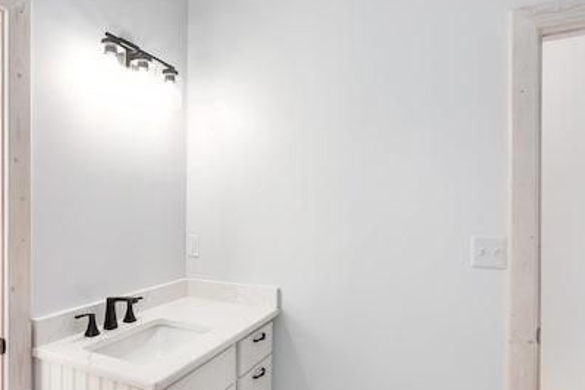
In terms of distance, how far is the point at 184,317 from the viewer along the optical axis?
1738 mm

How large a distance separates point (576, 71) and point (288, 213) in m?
2.09

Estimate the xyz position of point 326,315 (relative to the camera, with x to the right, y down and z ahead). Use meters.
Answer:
(0.14, 0.57, 1.85)

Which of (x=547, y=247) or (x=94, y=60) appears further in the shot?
(x=547, y=247)

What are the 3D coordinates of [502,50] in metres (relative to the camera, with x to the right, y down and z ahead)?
(0.78, -0.55, 1.65)

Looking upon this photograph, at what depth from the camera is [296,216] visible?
1.91 metres

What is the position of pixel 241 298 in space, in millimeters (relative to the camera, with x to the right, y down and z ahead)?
(-279, 541, 1989)

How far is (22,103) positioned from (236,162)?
3.35 feet

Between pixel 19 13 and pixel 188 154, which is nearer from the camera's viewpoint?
pixel 19 13

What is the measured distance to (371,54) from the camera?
1.83m

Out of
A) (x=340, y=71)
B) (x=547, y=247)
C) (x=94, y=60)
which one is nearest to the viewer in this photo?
(x=94, y=60)

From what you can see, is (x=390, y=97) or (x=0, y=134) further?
(x=390, y=97)

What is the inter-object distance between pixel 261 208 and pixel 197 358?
0.88 m

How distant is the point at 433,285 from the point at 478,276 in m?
0.17

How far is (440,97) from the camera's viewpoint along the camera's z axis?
1.72m

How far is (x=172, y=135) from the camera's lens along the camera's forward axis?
6.67 feet

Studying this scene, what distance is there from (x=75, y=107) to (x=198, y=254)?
994 millimetres

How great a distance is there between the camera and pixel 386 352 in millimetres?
1759

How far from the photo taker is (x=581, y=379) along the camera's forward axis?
2.61 meters

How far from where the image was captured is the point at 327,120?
1.88m

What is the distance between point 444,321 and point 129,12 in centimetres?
197

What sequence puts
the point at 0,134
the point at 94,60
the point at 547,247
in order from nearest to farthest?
the point at 0,134, the point at 94,60, the point at 547,247

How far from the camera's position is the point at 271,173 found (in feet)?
6.46
